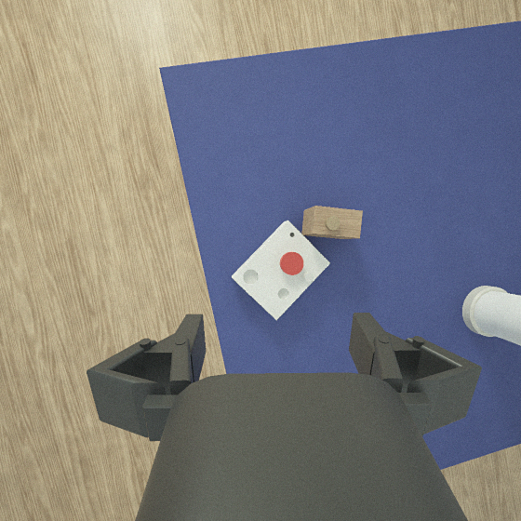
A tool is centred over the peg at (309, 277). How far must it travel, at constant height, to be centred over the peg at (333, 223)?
Approx. 8.6 cm.
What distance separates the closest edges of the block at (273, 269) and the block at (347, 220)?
Approx. 0.6 cm.
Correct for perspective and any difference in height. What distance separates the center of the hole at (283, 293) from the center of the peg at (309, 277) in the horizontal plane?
Approx. 4.7 cm.
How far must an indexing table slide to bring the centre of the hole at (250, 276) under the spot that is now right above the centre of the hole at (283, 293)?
Approx. 5.8 cm.
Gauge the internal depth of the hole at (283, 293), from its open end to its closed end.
Approx. 0.6 cm.
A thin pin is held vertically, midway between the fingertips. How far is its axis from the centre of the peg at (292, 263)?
Approx. 8.4 cm.
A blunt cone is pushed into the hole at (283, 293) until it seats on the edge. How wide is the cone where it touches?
Approx. 1.8 cm.
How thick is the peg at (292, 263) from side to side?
Approx. 3.6 cm.
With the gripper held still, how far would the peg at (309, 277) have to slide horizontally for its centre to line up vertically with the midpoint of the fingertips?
Approx. 10.9 cm.
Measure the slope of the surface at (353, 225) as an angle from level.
Approx. 0 deg.
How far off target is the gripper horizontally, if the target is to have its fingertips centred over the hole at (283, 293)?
Approx. 7.6 cm.
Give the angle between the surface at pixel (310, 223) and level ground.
Approx. 89 deg.
